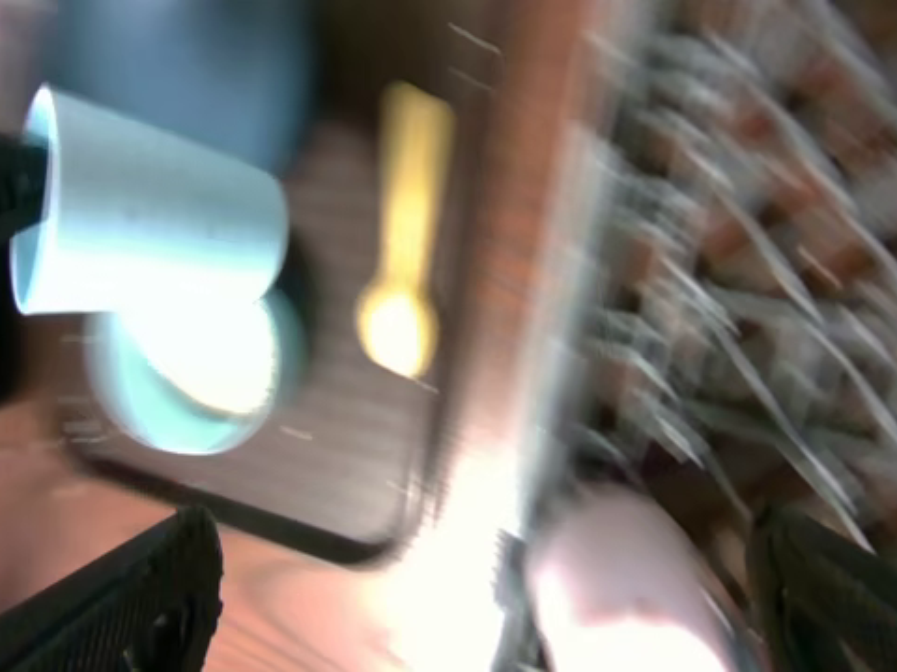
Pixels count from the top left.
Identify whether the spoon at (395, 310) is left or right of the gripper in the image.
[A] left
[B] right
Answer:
[A]
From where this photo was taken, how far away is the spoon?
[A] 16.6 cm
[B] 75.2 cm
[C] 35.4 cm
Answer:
[C]
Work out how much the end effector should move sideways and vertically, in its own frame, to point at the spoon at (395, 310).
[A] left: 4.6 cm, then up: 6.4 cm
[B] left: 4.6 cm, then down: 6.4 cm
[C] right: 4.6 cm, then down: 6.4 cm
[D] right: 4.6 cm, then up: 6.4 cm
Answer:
[B]
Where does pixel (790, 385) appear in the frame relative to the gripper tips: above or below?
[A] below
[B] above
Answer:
[B]
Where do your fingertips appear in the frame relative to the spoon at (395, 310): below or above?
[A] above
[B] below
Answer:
[B]
